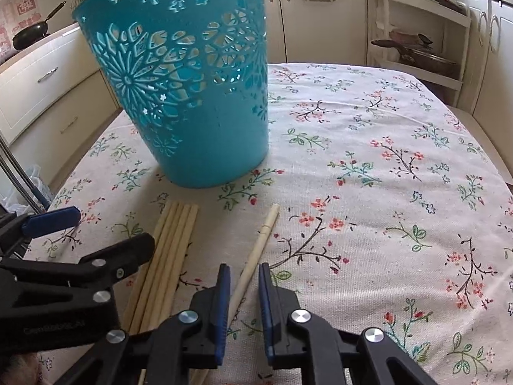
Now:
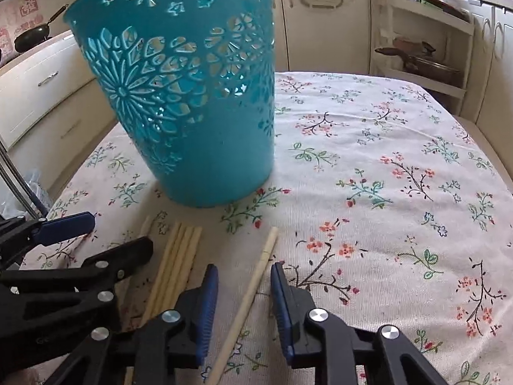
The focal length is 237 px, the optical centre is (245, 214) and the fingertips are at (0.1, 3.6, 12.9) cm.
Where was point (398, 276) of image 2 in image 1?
[386, 248]
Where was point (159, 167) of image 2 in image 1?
[161, 150]
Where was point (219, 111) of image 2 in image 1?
[216, 97]
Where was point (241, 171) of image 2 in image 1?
[237, 153]
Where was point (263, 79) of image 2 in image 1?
[255, 68]
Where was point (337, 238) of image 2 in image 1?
[328, 213]
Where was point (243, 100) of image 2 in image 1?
[237, 87]
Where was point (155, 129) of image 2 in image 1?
[158, 114]
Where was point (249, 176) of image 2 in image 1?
[245, 158]
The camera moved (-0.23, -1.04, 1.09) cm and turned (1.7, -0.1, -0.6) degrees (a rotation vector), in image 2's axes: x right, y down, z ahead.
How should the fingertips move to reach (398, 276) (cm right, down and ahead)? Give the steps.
In image 1: (386, 248)
Lens distortion: too large to triangulate
Depth by eye ≈ 11.1 cm
Right of the camera ≈ 8.7 cm
Down from the camera ≈ 3.5 cm
From the fingertips = (right, down, depth) - fingertips = (8.7, 3.5, 11.1) - (0.1, 3.6, 12.9) = (8.6, -0.1, -1.8) cm
Between the fingers? no
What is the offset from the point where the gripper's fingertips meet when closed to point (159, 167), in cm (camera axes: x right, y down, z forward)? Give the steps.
In image 1: (161, 150)
Lens distortion: too large to triangulate
Depth by eye ≈ 14.6 cm
Right of the camera ≈ -5.6 cm
Down from the camera ≈ -3.1 cm
From the fingertips = (right, down, depth) - fingertips = (-5.6, -3.1, 14.6) - (0.1, 3.6, 12.9) = (-5.7, -6.7, 1.7) cm
Between the fingers? no
